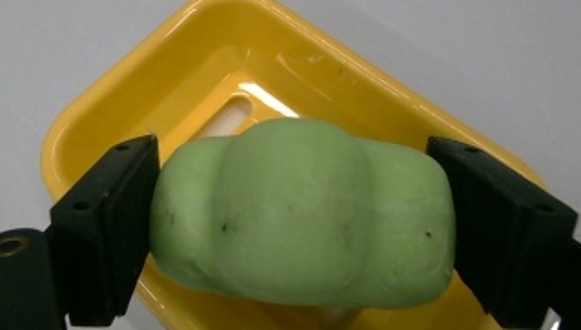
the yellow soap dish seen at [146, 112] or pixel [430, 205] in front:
Pixel [430, 205]
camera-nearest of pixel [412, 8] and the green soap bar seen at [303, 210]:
The green soap bar seen at [303, 210]
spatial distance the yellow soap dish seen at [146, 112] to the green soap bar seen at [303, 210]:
9.2 cm
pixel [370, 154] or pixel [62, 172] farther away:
Pixel [62, 172]
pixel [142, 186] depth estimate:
8.0 cm
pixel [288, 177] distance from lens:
6.6 cm
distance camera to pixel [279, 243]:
6.3 cm
